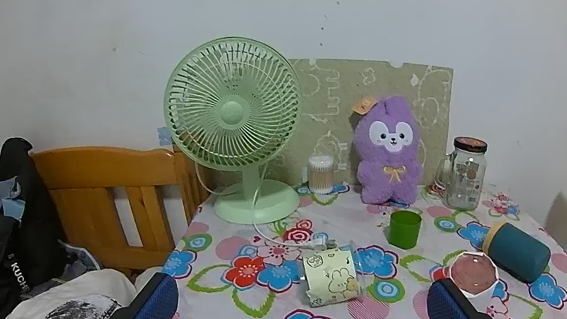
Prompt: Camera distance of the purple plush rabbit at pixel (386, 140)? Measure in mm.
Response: about 573 mm

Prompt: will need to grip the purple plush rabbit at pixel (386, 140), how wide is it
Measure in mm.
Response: about 122 mm

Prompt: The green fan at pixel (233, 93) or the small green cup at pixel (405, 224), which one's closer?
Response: the green fan

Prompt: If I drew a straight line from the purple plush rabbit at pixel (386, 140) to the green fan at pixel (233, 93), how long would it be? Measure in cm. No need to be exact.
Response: about 31 cm

